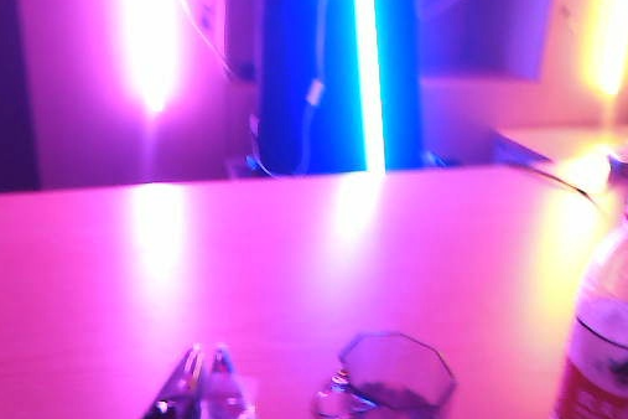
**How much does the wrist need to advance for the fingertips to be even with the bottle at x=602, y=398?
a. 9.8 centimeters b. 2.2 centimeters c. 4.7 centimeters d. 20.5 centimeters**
d. 20.5 centimeters

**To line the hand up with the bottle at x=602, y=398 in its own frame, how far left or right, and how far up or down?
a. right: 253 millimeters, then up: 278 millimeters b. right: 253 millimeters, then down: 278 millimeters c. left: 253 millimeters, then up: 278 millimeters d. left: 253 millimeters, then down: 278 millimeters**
b. right: 253 millimeters, then down: 278 millimeters

